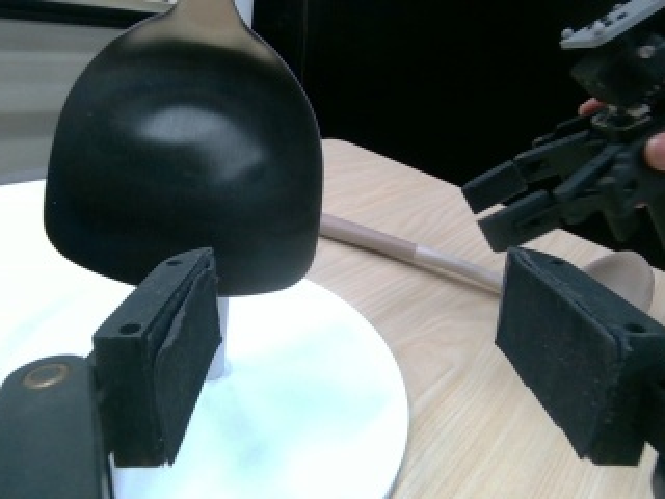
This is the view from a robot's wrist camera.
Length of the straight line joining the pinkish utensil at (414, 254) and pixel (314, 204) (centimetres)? 24.6 cm
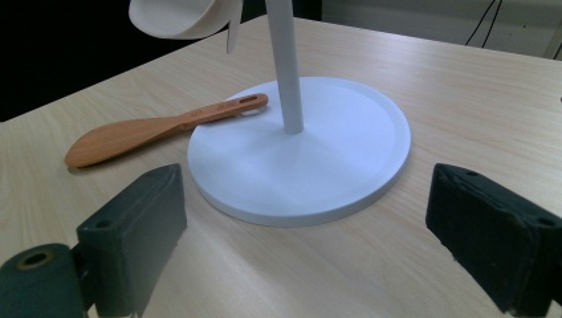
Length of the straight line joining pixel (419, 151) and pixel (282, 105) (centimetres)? 12.6 cm
